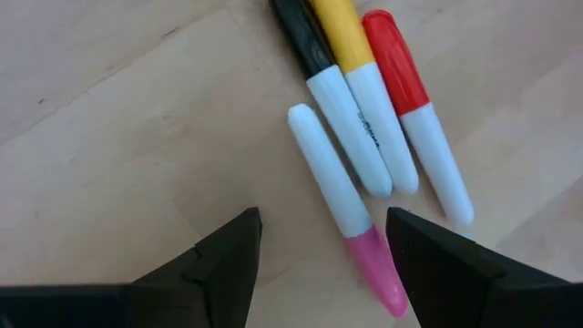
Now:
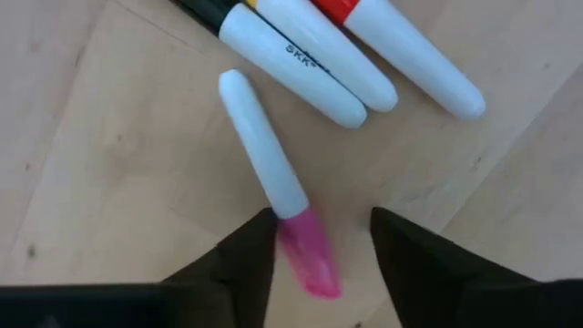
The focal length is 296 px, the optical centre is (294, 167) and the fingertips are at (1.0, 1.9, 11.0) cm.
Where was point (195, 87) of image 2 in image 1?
[259, 107]
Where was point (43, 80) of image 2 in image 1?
[118, 33]
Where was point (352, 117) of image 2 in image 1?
[381, 188]
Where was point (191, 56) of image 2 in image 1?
[270, 82]
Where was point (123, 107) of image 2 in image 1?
[184, 94]
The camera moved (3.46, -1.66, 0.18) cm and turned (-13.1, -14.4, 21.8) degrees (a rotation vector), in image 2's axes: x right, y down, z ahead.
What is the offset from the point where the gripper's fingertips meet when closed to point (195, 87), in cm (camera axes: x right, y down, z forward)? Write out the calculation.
Same point in image 1: (259, 107)
Lens distortion: small
Without the rotation = (259, 107) rotated by (13.1, 14.4, -21.8) degrees = (298, 38)
Disparity in x = 298 - 195 = 103 px
Pixels from centre = 298 - 294 = 4 px
Depth = (focal length * move right - pixels from centre * move ahead) / disparity = (296 * 3.46 - 4 * 0.18) / 103 = (1024.16 - 0.72) / 103 = 1023.44 / 103 = 9.9 cm
Right of the camera = (x - centre x) * depth / focal length = (195 - 294) * 9.9 / 296 = -3.3 cm
Down from the camera = (y - centre y) * depth / focal length = (87 - 167) * 9.9 / 296 = -2.7 cm
Offset = (right, down, depth) - fingertips = (-3.3, -2.7, 9.9) - (1.0, 1.9, 11.0) = (-4.3, -4.6, -1.1) cm
Would closing now pinch that exact spot? no
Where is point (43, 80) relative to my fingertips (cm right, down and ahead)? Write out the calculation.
Same point in image 1: (118, 33)
Lens distortion: small
Without the rotation = (118, 33) rotated by (13.1, 14.4, -21.8) degrees = (147, 31)
Disparity in x = 147 - 43 = 104 px
Pixels from centre = 147 - 294 = -147 px
Depth = (focal length * move right - pixels from centre * move ahead) / disparity = (296 * 3.46 - (-147) * 0.18) / 104 = (1024.16 - (-26.46)) / 104 = 1050.62 / 104 = 10.1 cm
Right of the camera = (x - centre x) * depth / focal length = (43 - 294) * 10.1 / 296 = -8.6 cm
Down from the camera = (y - centre y) * depth / focal length = (80 - 167) * 10.1 / 296 = -3.0 cm
Offset = (right, down, depth) - fingertips = (-8.6, -3.0, 10.1) - (1.0, 1.9, 11.0) = (-9.6, -4.9, -0.9) cm
Would closing now pinch that exact spot? no
